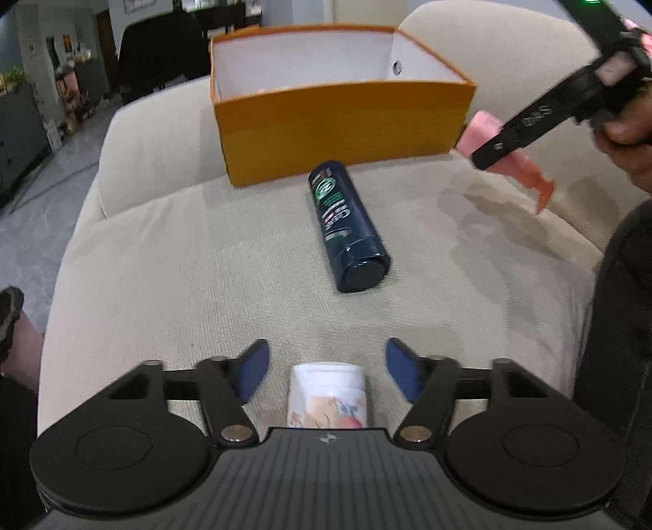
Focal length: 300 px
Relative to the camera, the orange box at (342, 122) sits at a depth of 28cm.
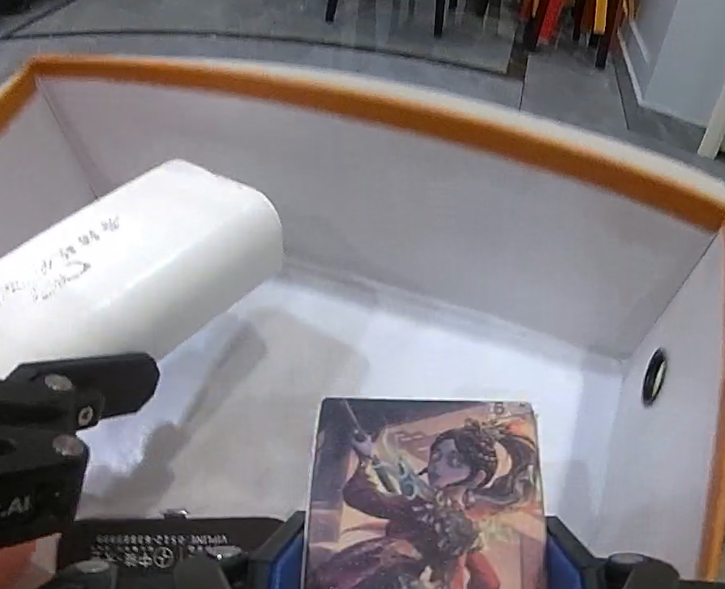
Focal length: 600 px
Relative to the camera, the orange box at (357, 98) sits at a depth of 20cm.
